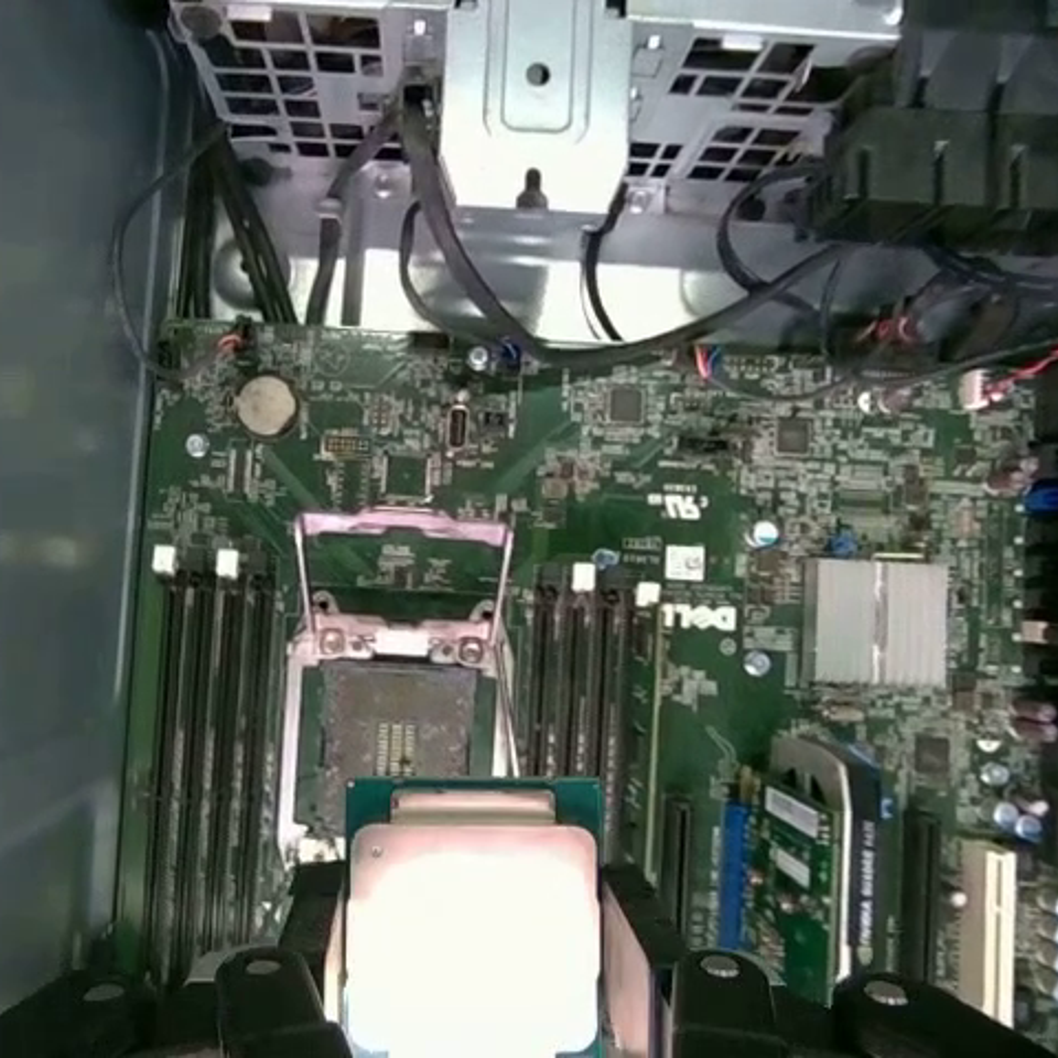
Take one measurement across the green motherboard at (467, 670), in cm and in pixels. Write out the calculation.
True size: about 29.8 cm
Edge pixels: (133, 646), (1008, 709)
Size in pixels = sqrt((1008 - 133)^2 + (709 - 646)^2) = 877 px
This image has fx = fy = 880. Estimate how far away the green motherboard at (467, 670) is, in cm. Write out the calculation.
Depth = focal length * true size / size in pixels = 880 * 29.8 / 877 = 29.9 cm
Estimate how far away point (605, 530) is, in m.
0.30
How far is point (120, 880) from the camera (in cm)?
29.1
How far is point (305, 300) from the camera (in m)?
0.32
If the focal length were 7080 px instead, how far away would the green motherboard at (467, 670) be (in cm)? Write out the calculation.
Depth = focal length * true size / size in pixels = 7080 * 29.8 / 877 = 240.6 cm
